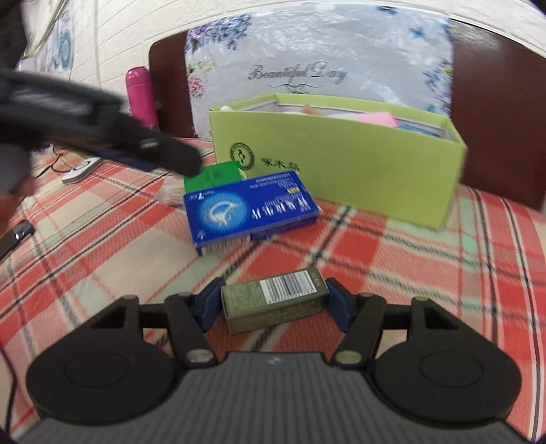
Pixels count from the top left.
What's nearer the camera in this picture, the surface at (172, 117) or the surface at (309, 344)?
The surface at (309, 344)
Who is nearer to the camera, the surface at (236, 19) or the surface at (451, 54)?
The surface at (451, 54)
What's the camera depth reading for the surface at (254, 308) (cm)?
11.7 cm
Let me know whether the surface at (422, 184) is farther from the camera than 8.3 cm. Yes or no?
Yes
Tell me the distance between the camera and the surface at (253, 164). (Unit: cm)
28.6 cm
